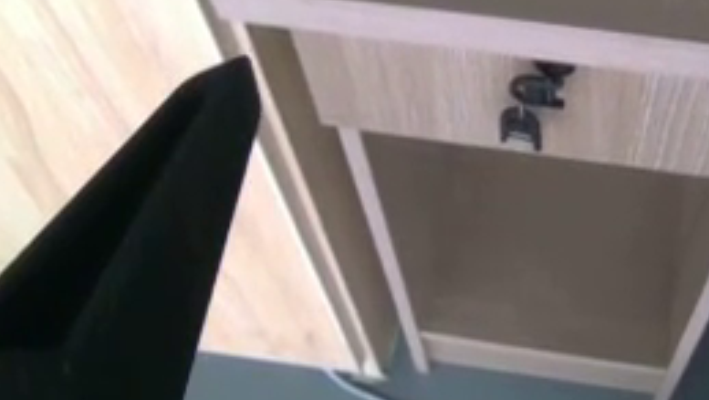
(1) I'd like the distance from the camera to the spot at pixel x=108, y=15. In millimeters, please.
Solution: 509 mm
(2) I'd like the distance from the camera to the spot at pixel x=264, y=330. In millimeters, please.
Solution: 956 mm
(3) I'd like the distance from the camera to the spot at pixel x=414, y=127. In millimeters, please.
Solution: 556 mm
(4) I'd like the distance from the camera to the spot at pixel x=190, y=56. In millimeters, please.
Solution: 523 mm
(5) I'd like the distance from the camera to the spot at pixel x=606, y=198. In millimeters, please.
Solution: 1020 mm
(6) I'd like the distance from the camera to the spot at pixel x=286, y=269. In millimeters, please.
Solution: 788 mm
